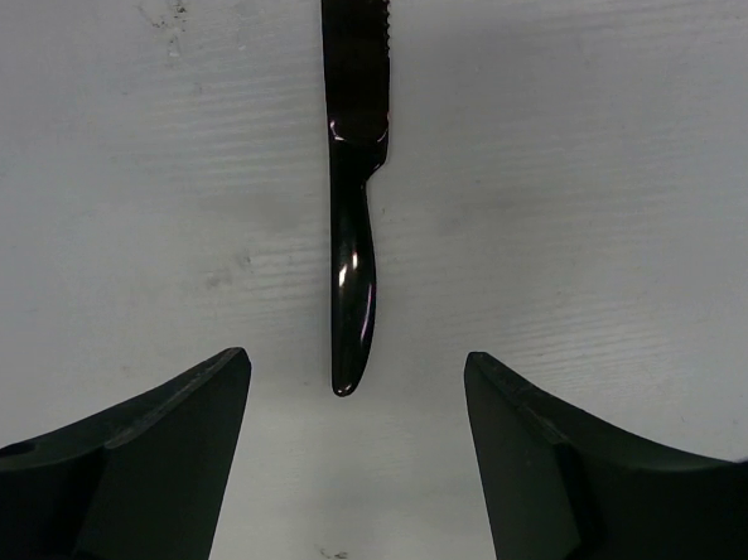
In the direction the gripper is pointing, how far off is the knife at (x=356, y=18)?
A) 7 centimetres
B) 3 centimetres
A
